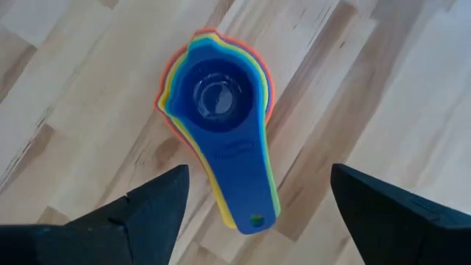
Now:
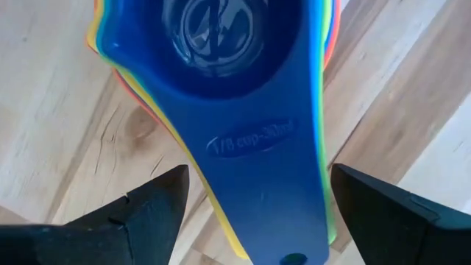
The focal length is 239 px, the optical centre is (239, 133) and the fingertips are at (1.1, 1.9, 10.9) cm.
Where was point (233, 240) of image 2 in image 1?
[225, 211]
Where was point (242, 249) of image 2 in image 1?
[230, 215]
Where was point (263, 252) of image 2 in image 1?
[240, 213]
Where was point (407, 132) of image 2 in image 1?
[329, 157]
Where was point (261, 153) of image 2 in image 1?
[237, 156]
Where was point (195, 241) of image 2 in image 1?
[195, 234]
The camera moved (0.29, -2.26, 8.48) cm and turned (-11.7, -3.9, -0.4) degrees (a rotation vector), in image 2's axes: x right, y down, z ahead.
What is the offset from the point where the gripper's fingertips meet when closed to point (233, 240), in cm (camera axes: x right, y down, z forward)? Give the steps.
Match in image 1: (225, 211)
Lens distortion: small
Corrected for the turn = (225, 211) rotated by (11.7, 3.9, 0.4) degrees = (241, 160)
Disparity in y = 160 − 240 = -80 px
Pixels from centre = 160 − 133 = 27 px
Depth = (focal length × move down − pixels from centre × move ahead) / disparity = (239 × (-2.26) − 27 × 8.48) / (-80) = (-540.14 − 228.96) / (-80) = -769.1 / (-80) = 9.6 cm
Right of the camera = (x − centre x) × depth / focal length = (233 − 239) × 9.6 / 239 = -0.2 cm
Down from the camera = (y − centre y) × depth / focal length = (240 − 133) × 9.6 / 239 = 4.3 cm
Offset = (right, down, depth) − fingertips = (-0.2, 4.3, 9.6) − (1.1, 1.9, 10.9) = (-1.3, 2.4, -1.3) cm
Between the fingers? no
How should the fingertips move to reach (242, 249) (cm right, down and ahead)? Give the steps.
Match in image 1: (230, 215)
Lens distortion: small
Corrected for the turn = (230, 215) rotated by (11.7, 3.9, 0.4) degrees = (246, 163)
Disparity in y = 163 − 249 = -86 px
Pixels from centre = 163 − 133 = 30 px
Depth = (focal length × move down − pixels from centre × move ahead) / disparity = (239 × (-2.26) − 30 × 8.48) / (-86) = (-540.14 − 254.4) / (-86) = -794.54 / (-86) = 9.2 cm
Right of the camera = (x − centre x) × depth / focal length = (242 − 239) × 9.2 / 239 = 0.1 cm
Down from the camera = (y − centre y) × depth / focal length = (249 − 133) × 9.2 / 239 = 4.5 cm
Offset = (right, down, depth) − fingertips = (0.1, 4.5, 9.2) − (1.1, 1.9, 10.9) = (-1.0, 2.6, -1.7) cm
Between the fingers? no
